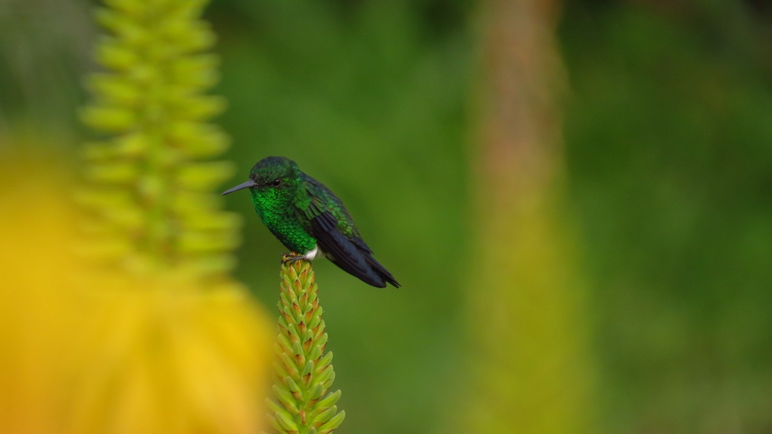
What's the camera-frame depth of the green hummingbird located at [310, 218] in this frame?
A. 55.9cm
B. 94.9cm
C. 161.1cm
A
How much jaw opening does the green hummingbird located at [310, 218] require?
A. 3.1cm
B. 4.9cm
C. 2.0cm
A
